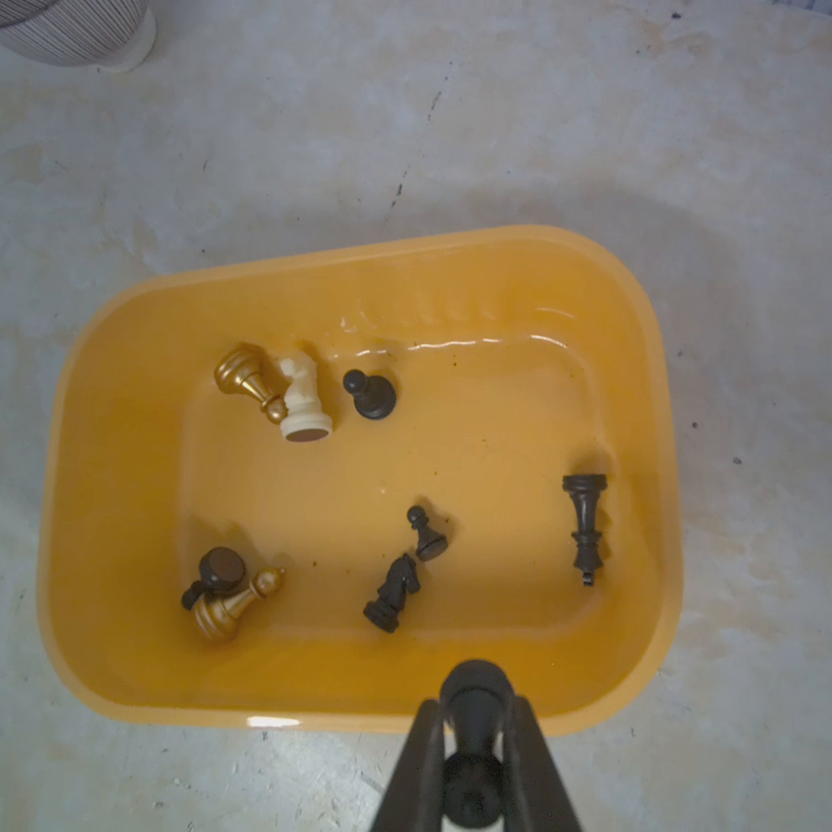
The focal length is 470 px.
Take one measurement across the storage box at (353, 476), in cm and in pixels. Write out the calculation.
Physical size ≈ 24.1 cm
Edges: (49, 472), (678, 482)
Apparent size = sqrt((678 - 49)^2 + (482 - 472)^2) = 629 px
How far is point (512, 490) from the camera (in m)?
0.223
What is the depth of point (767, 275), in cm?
21.9
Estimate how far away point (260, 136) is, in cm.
28.1
